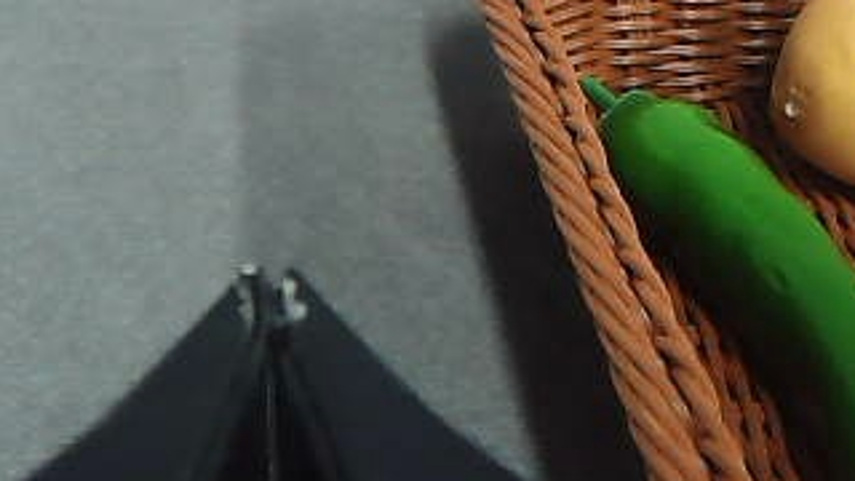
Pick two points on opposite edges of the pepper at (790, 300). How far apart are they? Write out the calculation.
Actual span ~ 3.1 cm
Opposite edges: (732, 336), (853, 263)
Span in pixels = sqrt((853 - 732)**2 + (336 - 263)**2) = 141 px
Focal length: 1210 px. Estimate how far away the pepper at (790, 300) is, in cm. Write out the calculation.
Depth = focal length * actual span / span in pixels = 1210 * 3.1 / 141 = 26.6 cm
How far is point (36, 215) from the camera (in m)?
0.317
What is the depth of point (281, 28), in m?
0.404
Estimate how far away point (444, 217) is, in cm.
32.7
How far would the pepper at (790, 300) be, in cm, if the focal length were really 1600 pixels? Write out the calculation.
Depth = focal length * actual span / span in pixels = 1600 * 3.1 / 141 = 35.2 cm
